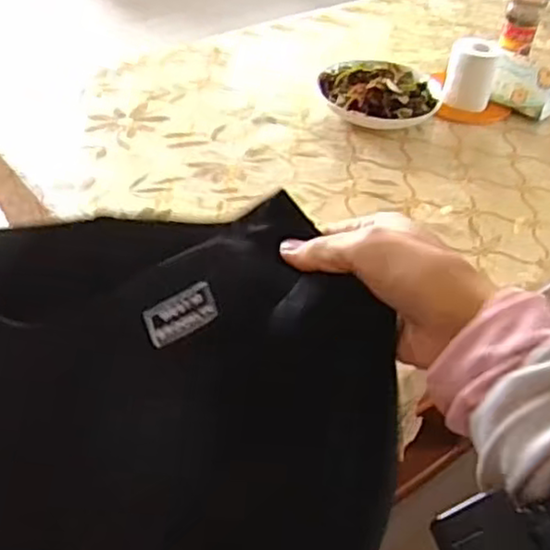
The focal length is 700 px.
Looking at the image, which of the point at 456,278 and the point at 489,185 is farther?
the point at 489,185

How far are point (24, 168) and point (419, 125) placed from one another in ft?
1.972

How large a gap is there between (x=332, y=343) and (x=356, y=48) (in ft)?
3.065

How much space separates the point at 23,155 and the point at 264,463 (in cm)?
60.4

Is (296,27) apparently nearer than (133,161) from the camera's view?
No

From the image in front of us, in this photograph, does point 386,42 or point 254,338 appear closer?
point 254,338

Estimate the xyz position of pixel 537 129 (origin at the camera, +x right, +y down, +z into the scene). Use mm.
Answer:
(427, -237, 1134)

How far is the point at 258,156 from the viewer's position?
100.9 cm

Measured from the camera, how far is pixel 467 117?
1.146 m

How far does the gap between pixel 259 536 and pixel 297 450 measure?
8.2 cm

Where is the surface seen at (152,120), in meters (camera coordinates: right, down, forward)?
(-0.189, -0.237, 1.073)

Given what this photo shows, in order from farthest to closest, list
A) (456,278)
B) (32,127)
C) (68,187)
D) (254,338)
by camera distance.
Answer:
(32,127) → (68,187) → (254,338) → (456,278)

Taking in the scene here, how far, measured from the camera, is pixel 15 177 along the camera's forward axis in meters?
0.978

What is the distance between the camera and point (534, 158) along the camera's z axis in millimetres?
1052

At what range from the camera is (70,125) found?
1047 mm

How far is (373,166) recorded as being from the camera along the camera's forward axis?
3.336ft

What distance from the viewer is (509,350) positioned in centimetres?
29.6

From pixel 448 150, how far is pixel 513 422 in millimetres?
843

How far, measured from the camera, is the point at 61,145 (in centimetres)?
99.8

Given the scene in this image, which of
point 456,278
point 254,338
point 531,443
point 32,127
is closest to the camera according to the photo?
point 531,443

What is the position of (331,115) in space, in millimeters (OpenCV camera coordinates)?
(90, -251, 1097)

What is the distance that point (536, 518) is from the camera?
0.275m

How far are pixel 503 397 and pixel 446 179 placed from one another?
29.62 inches
